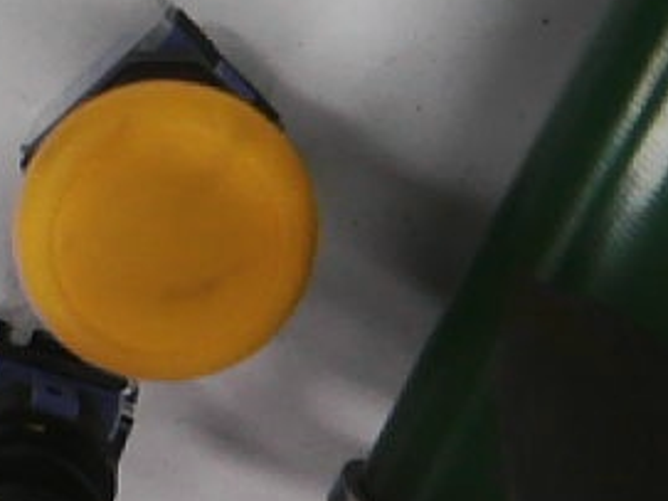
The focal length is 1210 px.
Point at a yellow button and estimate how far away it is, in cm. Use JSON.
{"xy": [168, 220], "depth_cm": 15.0}
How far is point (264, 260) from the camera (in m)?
0.152
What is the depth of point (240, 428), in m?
0.236
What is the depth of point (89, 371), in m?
0.217
